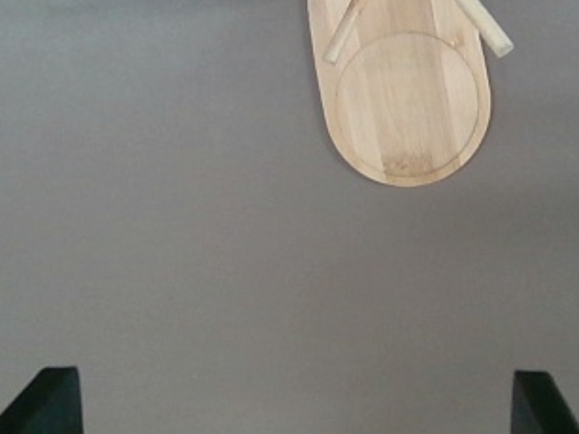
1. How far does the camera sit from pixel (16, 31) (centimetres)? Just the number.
60.6
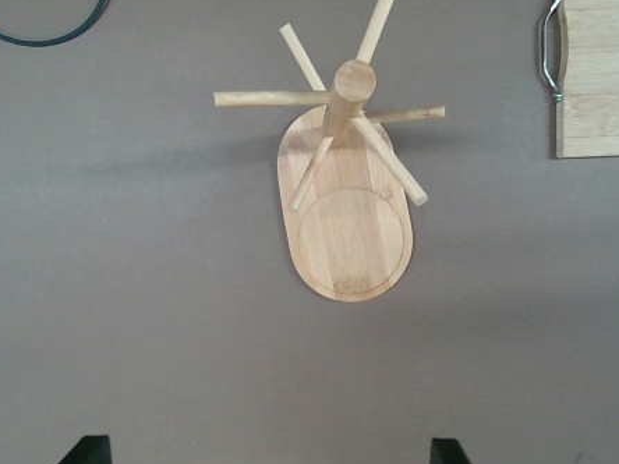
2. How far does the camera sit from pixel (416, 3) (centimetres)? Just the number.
60.1
